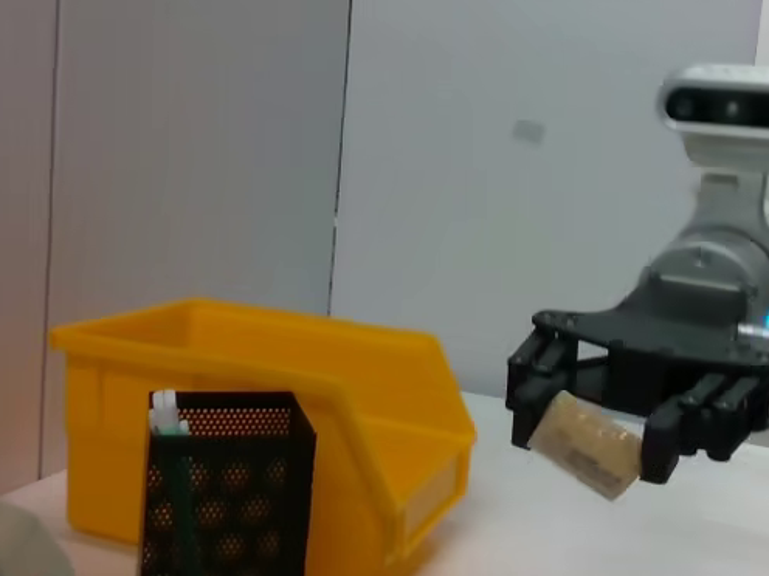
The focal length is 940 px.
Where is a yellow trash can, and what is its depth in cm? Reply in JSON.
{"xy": [375, 389], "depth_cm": 61.4}
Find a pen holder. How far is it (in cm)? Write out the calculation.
Location: (227, 500)
Endpoints: (145, 498), (309, 508)
Size in pixels = sqrt((309 - 145)^2 + (508 - 498)^2) = 164 px
True size ≈ 7.1 cm
Distance from the camera = focal length * true size / size in pixels = 940 * 7.1 / 164 = 40.7 cm
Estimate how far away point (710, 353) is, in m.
0.389
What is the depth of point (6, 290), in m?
0.591
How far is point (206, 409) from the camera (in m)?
0.477
